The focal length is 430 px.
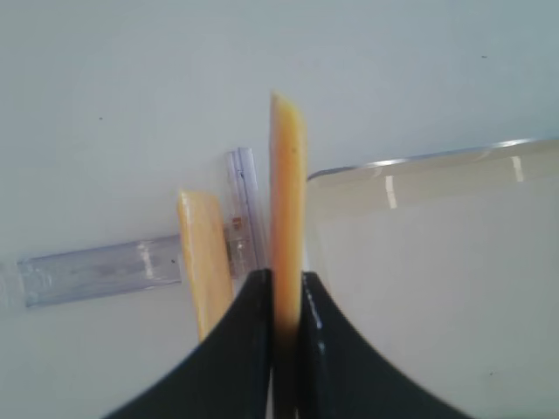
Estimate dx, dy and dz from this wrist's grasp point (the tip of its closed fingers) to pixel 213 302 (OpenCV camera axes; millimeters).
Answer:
(-34, 28, 93)

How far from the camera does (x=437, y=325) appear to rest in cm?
29.5

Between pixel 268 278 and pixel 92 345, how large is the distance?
247mm

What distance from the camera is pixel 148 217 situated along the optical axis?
29.5 cm

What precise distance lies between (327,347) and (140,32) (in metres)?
0.270

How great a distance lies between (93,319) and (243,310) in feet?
0.818

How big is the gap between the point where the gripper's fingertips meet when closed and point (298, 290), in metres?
0.037

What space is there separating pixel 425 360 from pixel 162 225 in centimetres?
20.3

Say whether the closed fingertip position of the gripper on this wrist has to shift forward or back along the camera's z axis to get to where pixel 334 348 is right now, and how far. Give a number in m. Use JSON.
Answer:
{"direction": "back", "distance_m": 0.043}

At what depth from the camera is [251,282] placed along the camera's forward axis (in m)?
0.108

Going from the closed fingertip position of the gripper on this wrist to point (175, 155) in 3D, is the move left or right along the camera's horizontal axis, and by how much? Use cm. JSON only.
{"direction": "left", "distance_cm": 7.3}

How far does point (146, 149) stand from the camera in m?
0.293

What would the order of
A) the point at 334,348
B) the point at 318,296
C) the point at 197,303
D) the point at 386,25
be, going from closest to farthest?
1. the point at 334,348
2. the point at 318,296
3. the point at 197,303
4. the point at 386,25

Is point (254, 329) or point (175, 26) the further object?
point (175, 26)

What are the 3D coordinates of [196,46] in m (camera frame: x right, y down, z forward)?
(-0.056, -0.096, 0.287)

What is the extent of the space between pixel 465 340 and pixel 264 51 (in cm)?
23.9

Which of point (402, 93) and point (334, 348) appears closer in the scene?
point (334, 348)

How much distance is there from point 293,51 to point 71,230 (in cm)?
19.5

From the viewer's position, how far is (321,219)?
29.4 cm

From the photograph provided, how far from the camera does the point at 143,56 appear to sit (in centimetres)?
28.9

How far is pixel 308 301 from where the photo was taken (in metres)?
0.097

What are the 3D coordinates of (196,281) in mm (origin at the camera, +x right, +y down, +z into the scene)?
(-39, 42, 198)

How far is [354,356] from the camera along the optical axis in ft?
0.249

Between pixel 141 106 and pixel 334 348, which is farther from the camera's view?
pixel 141 106

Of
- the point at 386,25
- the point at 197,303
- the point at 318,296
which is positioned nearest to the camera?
the point at 318,296

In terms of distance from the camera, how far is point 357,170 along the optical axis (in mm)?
287

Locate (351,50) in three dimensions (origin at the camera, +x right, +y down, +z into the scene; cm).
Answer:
(4.7, -9.3, 28.4)
